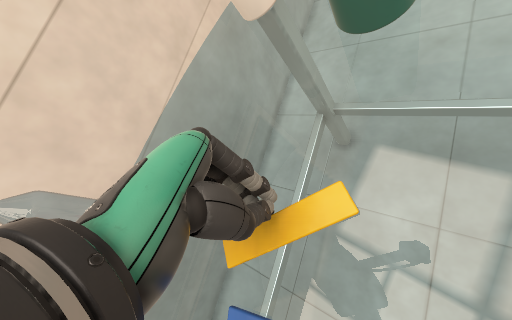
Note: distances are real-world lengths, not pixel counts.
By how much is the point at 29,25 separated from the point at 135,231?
64.7cm

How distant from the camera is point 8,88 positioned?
42.7 centimetres

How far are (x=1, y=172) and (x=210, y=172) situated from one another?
1.848 ft

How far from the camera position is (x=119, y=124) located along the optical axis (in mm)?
589

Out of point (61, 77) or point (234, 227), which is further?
point (61, 77)

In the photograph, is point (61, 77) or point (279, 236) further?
point (61, 77)

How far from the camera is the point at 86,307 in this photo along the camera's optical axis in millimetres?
50

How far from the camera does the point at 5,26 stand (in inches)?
16.27

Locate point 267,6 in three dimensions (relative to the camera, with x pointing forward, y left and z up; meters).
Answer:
(0.299, -0.017, 0.221)

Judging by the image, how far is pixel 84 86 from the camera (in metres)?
0.519

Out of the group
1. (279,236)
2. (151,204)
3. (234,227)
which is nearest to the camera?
(151,204)

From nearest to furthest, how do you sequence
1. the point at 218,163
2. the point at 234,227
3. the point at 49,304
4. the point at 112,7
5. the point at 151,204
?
the point at 49,304 → the point at 151,204 → the point at 234,227 → the point at 218,163 → the point at 112,7

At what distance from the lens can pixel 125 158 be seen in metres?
0.613

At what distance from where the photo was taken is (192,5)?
0.707m

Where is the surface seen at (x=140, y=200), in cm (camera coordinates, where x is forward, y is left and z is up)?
(7.8, 4.4, -1.5)

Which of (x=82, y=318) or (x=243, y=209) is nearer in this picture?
(x=82, y=318)

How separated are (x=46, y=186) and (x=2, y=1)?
38.2 cm

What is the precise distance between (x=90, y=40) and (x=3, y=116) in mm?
250

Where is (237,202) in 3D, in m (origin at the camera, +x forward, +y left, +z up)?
(0.112, 0.010, -0.023)

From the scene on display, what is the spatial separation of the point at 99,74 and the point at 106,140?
0.171 meters

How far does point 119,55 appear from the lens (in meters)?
0.566

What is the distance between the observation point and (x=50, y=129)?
48.3 centimetres

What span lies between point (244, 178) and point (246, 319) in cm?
11.6
